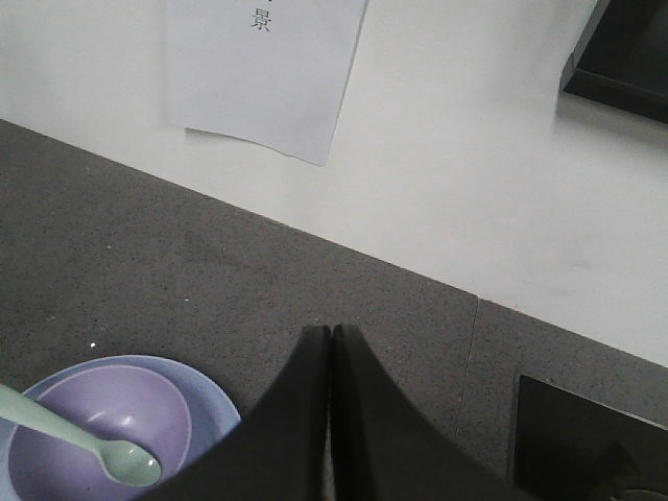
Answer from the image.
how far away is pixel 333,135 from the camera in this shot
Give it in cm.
61.4 centimeters.
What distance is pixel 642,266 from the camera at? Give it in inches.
22.9 inches.
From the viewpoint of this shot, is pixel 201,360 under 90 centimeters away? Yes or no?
Yes.
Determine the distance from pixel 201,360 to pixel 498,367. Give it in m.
0.331 meters.
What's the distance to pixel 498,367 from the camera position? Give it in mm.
597 millimeters.
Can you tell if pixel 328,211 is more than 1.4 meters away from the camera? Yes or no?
No.
